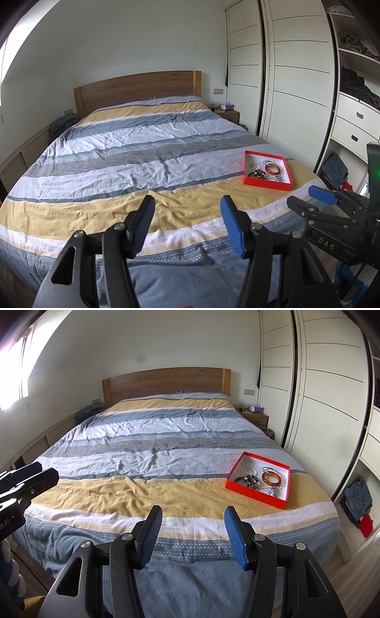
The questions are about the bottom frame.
Query: Is distance camera to the bed near (147, 461) smaller than 50 inches? Answer in JSON.
Result: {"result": true}
Query: Length of the straight line joining the red box near (255, 494) and pixel (266, 399) in inches? Answer in JSON.
Result: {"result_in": 74.9}
Query: How far is the red box near (255, 494) from where the picture was taken in inches? Answer in JSON.
Result: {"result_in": 16.0}
Query: Which is nearer to the camera, would you say: pixel (212, 551) or pixel (214, 356)? Answer in JSON.
Result: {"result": "pixel (212, 551)"}
Query: camera to pixel (266, 399) distance pls
Give it in inches. Answer in JSON.
Result: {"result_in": 67.4}
Query: Based on this photo, what's the distance between pixel (212, 551) and the bed near (147, 461) in inches? Answer in JSON.
Result: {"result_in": 17.2}
